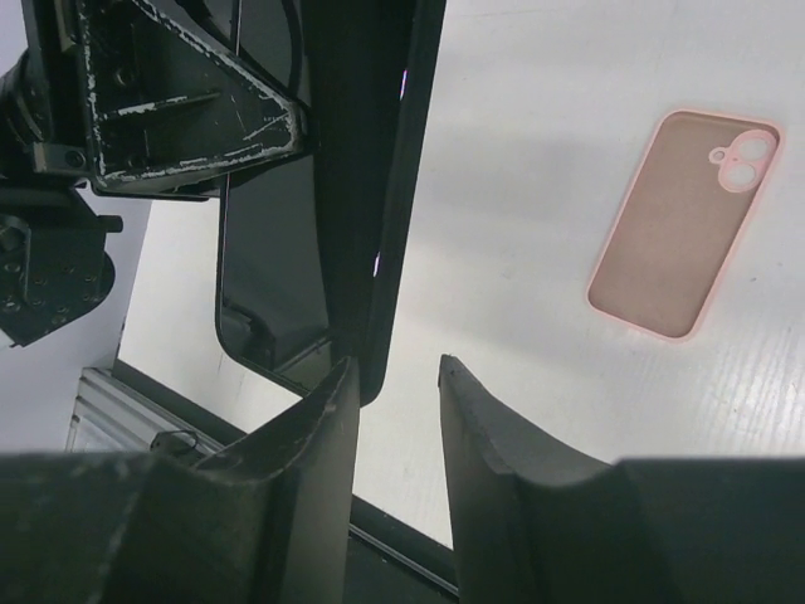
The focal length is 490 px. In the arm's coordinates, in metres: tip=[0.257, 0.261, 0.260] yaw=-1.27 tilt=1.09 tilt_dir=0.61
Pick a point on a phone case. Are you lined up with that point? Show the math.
Phone case: at (692, 195)
Spot straight below the gripper: (573, 368)
Error right in the picture ≈ 0.084 m
Error up in the picture ≈ 0.115 m
Picture right, in the arm's axes = (cos(yaw), sin(yaw)) = (cos(-1.27), sin(-1.27)) = (0.296, -0.955)
Picture up, in the arm's axes = (-sin(yaw), cos(yaw)) = (0.955, 0.296)
Move = error right × picture right + error up × picture up = 0.084 × (0.296, -0.955) + 0.115 × (0.955, 0.296) = (0.135, -0.046) m
Goal = tip + move = (0.257, 0.261) + (0.135, -0.046) = (0.392, 0.215) m
Distance to move = √(0.135² + (-0.046)²) = 0.143 m
Lined up (within 0.02 m)? 0.143 ≥ 0.02, so no
